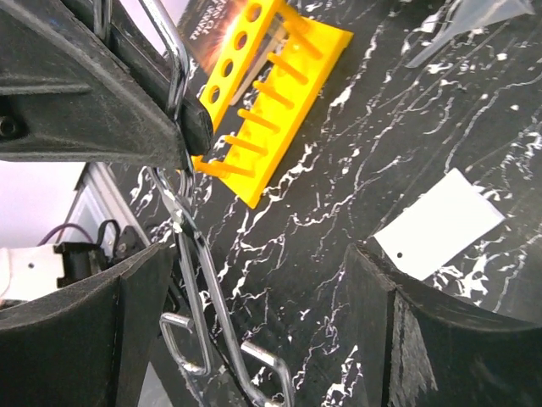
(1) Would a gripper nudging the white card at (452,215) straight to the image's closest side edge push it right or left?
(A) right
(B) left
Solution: A
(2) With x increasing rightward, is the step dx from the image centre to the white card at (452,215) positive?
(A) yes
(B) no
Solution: A
